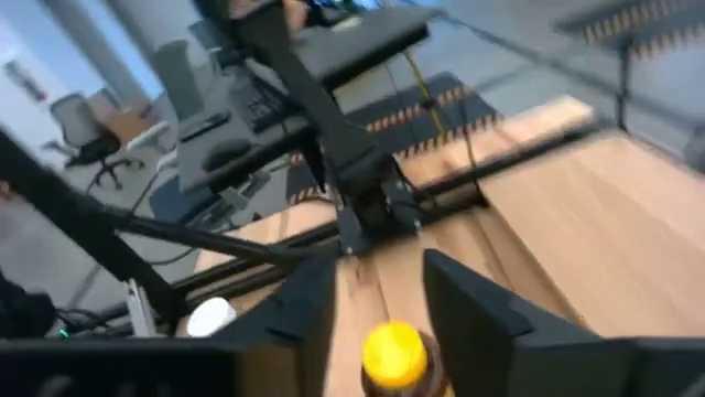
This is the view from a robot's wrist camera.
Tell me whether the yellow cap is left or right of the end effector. right
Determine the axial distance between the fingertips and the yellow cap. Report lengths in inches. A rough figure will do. 4 inches
